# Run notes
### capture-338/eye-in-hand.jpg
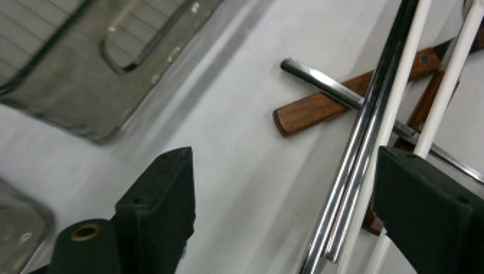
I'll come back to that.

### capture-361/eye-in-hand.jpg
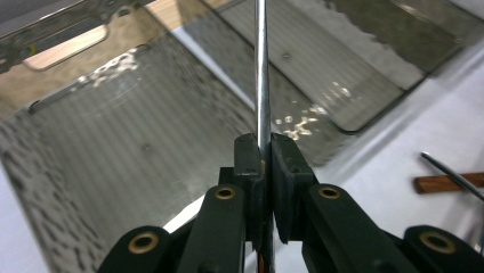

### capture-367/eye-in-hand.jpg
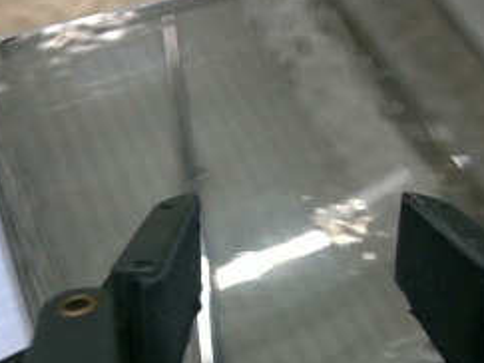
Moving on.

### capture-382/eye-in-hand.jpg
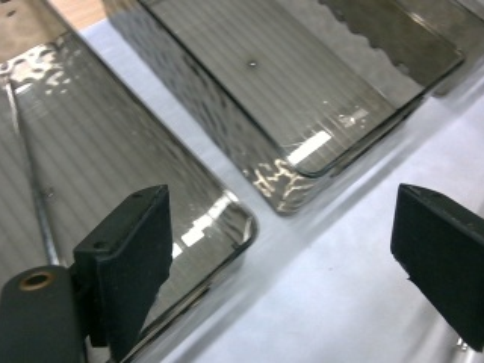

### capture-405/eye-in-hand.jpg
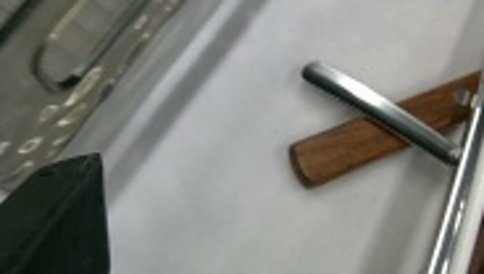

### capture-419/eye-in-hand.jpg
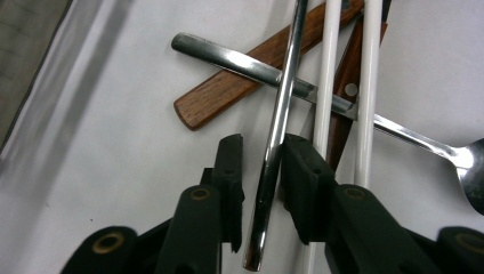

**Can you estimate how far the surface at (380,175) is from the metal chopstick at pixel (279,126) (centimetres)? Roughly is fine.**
7

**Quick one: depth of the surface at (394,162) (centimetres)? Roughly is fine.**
12

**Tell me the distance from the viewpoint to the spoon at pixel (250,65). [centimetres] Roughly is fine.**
11

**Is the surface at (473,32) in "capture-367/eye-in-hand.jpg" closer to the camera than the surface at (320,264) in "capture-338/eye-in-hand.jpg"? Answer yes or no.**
no

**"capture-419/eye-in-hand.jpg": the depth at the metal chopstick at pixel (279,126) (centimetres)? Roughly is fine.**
9

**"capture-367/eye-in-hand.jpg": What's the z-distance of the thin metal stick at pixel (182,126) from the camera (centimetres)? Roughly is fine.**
24

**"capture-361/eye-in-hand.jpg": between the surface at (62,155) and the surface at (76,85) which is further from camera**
surface at (76,85)

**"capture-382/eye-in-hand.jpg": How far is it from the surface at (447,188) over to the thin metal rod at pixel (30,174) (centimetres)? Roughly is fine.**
32

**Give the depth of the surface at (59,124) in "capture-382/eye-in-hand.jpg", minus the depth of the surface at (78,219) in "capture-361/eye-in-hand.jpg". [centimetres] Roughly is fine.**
6

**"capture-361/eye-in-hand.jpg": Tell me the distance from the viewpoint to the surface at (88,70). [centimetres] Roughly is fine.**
29

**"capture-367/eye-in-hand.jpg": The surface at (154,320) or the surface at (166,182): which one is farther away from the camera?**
surface at (166,182)

